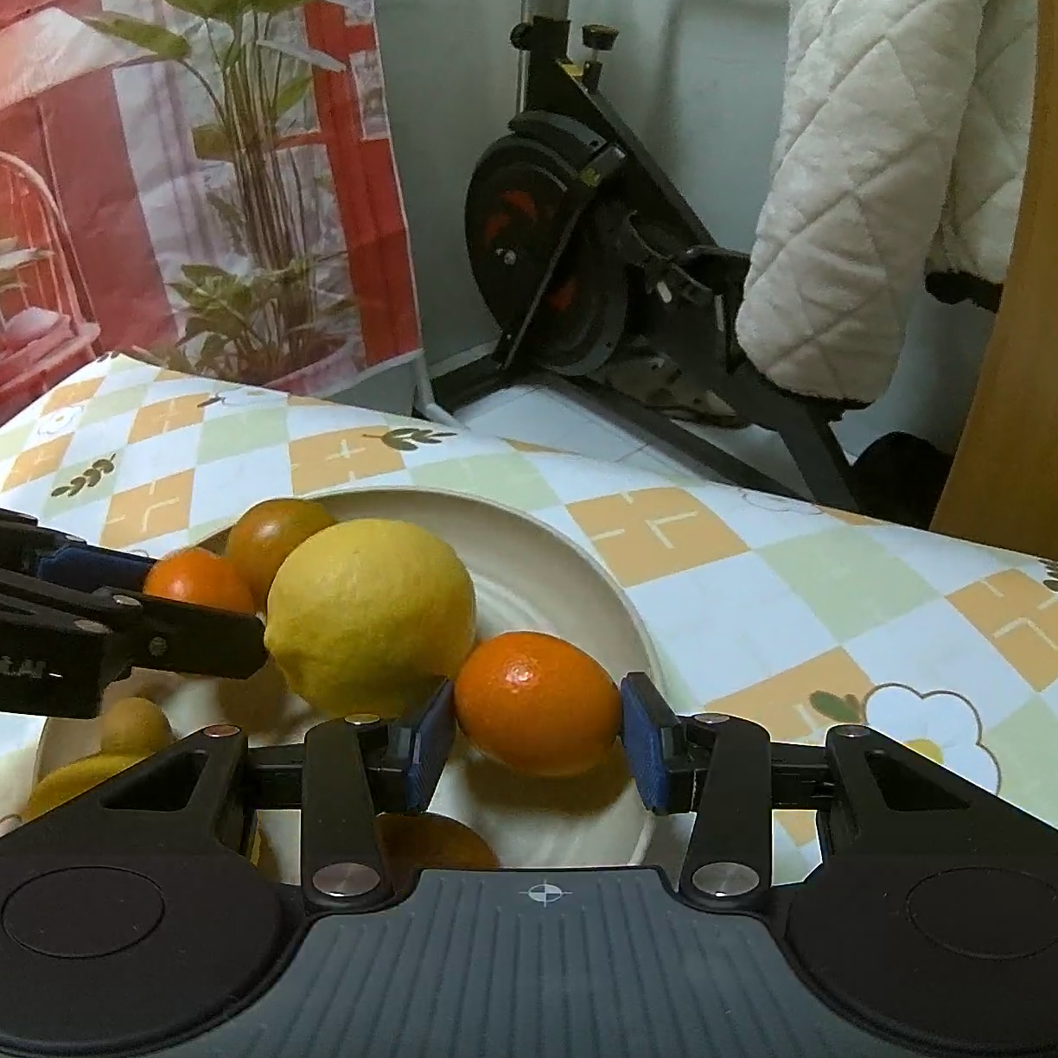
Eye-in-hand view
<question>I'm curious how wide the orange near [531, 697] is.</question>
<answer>1.5 inches.</answer>
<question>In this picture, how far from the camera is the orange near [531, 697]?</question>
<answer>5.2 inches.</answer>
